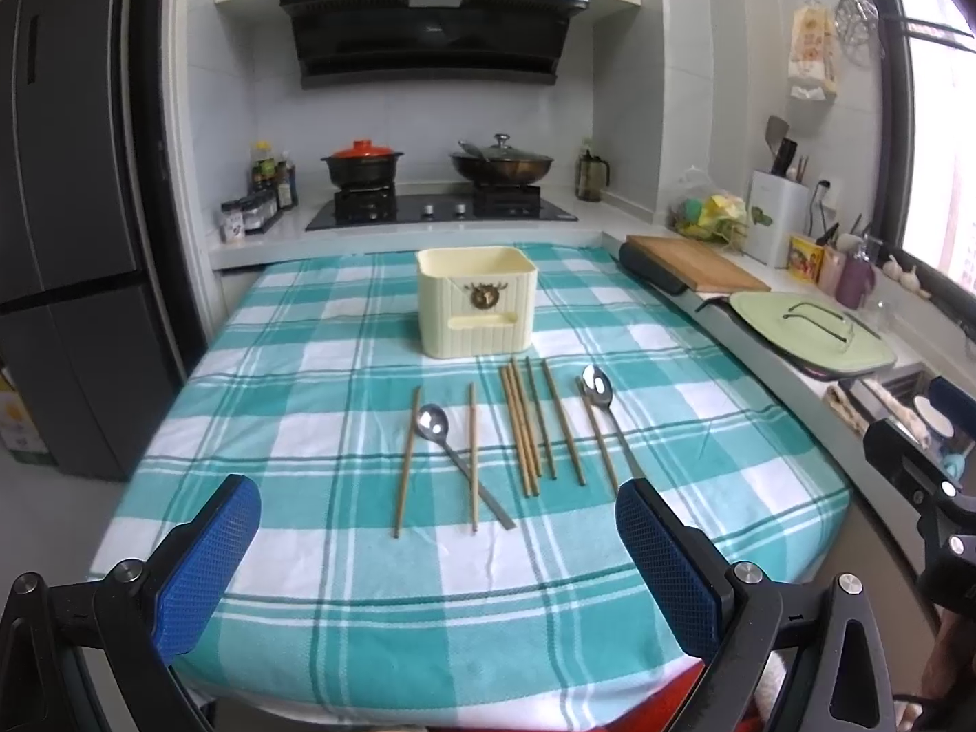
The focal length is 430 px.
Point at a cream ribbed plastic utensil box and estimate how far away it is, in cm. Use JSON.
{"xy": [479, 290], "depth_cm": 55.1}
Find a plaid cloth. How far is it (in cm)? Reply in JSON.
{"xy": [536, 626], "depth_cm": 26.7}
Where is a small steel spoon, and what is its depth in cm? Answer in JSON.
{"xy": [433, 427], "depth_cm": 46.5}
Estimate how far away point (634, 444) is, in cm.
43.7
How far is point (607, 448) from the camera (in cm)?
43.5
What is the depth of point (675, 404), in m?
0.493
